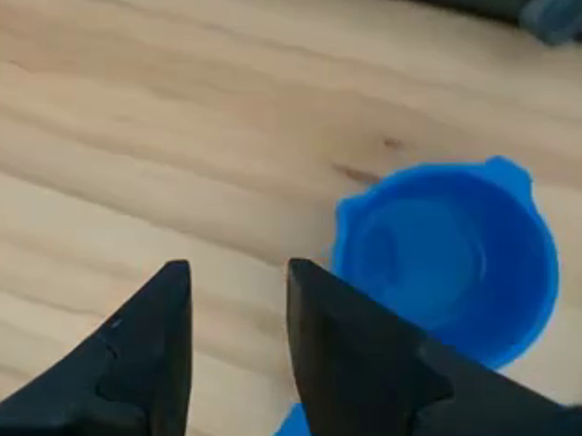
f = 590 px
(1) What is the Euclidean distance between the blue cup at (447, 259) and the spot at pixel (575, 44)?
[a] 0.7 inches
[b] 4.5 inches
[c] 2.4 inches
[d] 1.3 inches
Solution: b
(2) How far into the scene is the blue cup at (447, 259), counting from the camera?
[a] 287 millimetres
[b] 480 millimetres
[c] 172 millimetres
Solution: a
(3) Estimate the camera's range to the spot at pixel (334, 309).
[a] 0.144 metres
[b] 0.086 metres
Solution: b
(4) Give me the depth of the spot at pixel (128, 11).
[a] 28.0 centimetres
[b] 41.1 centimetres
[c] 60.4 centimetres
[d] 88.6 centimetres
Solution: a
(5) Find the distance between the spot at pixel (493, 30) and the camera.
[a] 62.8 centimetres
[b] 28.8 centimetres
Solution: b
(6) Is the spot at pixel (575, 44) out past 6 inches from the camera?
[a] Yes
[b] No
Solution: a
